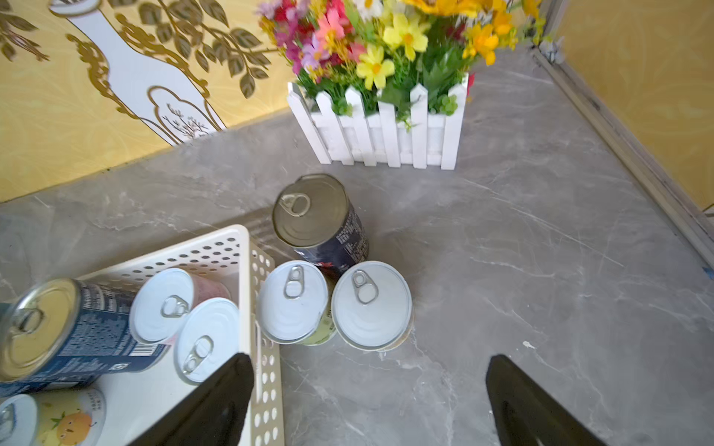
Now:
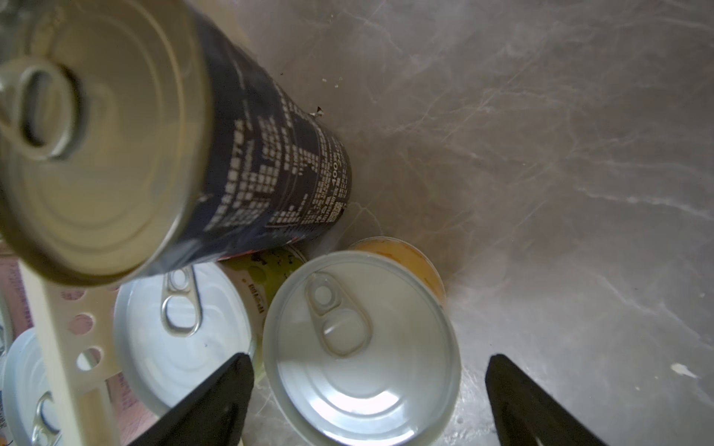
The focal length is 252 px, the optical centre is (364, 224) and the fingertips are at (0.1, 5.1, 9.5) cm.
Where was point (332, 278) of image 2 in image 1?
[364, 272]
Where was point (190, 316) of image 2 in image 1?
[297, 291]
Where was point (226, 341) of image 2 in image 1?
[313, 303]
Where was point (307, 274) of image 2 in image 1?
[354, 270]
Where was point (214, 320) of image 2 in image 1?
[309, 293]
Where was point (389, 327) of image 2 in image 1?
[385, 291]
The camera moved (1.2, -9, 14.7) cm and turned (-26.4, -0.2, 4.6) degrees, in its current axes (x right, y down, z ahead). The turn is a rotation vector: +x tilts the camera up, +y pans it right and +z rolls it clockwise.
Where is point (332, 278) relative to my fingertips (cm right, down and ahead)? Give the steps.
Same point in image 1: (364, 272)
Lens distortion: small
Corrected for the turn = (364, 272) rotated by (26.4, 0.2, -4.6) degrees = (364, 153)
Disparity in y = 153 − 278 = -125 px
Pixels from centre = 153 − 224 = -71 px
Depth = (focal length × move down − pixels from centre × move ahead) / disparity = (252 × (-9) − (-71) × 14.7) / (-125) = (-2268 − (-1043.7)) / (-125) = -1224.3 / (-125) = 9.8 cm
Right of the camera = (x − centre x) × depth / focal length = (332 − 364) × 9.8 / 252 = -1.2 cm
Down from the camera = (y − centre y) × depth / focal length = (278 − 224) × 9.8 / 252 = 2.1 cm
From the fingertips = (right, down, depth) − fingertips = (-1.2, 2.1, 9.8) − (0.1, 5.1, 9.5) = (-1.3, -3.0, 0.3) cm
Would closing now pinch that exact spot? no
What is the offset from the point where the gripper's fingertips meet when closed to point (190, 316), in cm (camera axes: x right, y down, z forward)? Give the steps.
Same point in image 1: (297, 291)
Lens distortion: small
Corrected for the turn = (297, 291) rotated by (26.4, 0.2, -4.6) degrees = (300, 178)
Disparity in y = 178 − 316 = -138 px
Pixels from centre = 178 − 224 = -46 px
Depth = (focal length × move down − pixels from centre × move ahead) / disparity = (252 × (-9) − (-46) × 14.7) / (-138) = (-2268 − (-676.2)) / (-138) = -1591.8 / (-138) = 11.5 cm
Right of the camera ≈ -8.0 cm
Down from the camera ≈ 3.9 cm
From the fingertips = (right, down, depth) − fingertips = (-8.0, 3.9, 11.5) − (0.1, 5.1, 9.5) = (-8.1, -1.2, 2.0) cm
Would closing now pinch that exact spot? no
